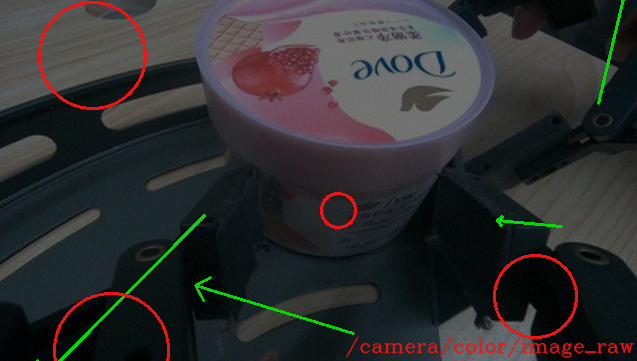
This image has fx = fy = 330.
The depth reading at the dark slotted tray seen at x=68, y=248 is 132 mm.
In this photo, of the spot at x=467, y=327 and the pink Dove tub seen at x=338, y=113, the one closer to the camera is the pink Dove tub seen at x=338, y=113.
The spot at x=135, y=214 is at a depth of 143 mm.
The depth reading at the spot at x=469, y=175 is 92 mm.
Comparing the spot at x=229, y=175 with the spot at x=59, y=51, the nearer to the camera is the spot at x=229, y=175.
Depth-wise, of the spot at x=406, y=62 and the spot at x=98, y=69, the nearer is the spot at x=406, y=62.
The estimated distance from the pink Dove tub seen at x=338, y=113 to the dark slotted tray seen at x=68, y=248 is 125 mm.
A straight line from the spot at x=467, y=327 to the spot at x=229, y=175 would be 109 mm long.
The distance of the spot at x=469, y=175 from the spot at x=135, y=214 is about 134 mm.
